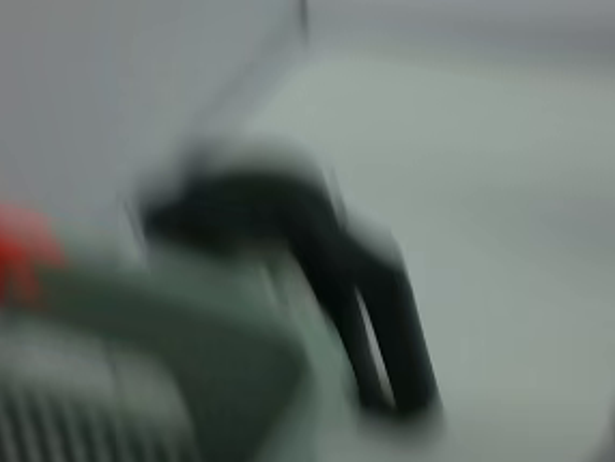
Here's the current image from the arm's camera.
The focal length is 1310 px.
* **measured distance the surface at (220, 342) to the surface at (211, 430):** 0.042 m
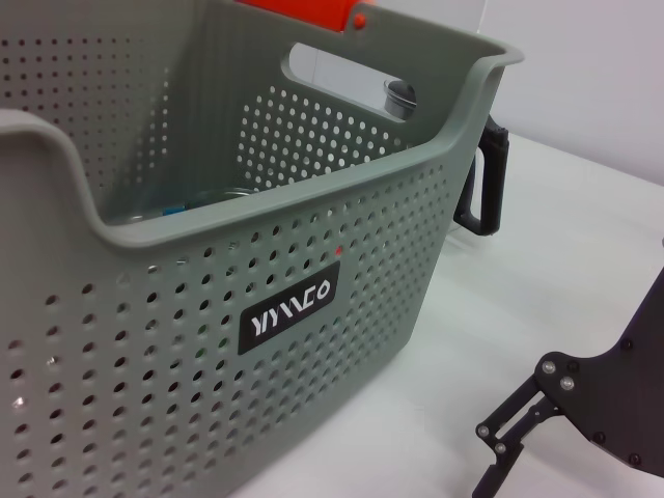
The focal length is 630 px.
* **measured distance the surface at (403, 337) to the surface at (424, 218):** 0.095 m
